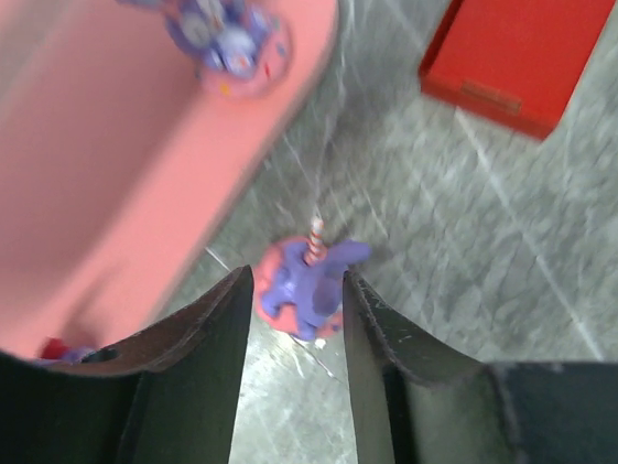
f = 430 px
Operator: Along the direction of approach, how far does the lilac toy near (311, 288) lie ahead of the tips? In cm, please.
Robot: 3.9 centimetres
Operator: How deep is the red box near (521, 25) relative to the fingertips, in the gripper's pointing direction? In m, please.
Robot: 0.168 metres
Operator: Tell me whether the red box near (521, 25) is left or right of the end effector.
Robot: right
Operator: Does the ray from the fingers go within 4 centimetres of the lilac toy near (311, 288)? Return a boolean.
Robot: false
